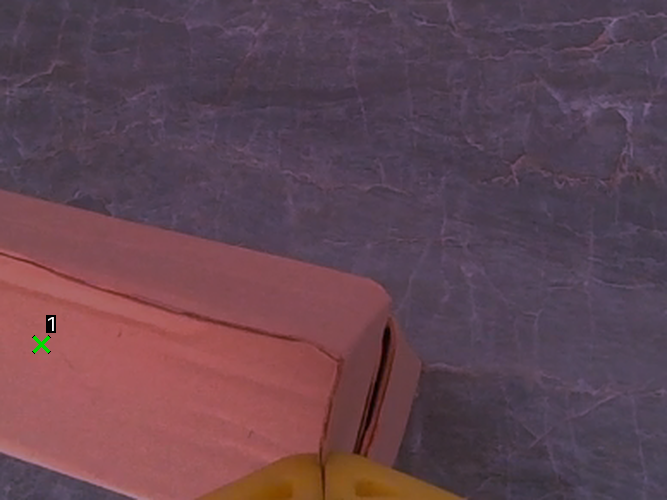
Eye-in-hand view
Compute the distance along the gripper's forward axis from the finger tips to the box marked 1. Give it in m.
0.029 metres
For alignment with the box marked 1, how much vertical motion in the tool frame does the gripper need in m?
Up by 0.003 metres
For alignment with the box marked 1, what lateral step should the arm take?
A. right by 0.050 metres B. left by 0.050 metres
B
